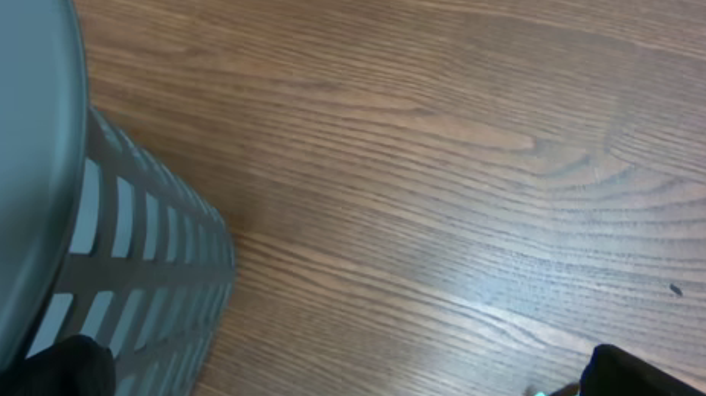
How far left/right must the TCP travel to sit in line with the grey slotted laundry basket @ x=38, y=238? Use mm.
left: 50
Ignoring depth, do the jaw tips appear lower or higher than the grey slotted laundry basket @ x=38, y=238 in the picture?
lower
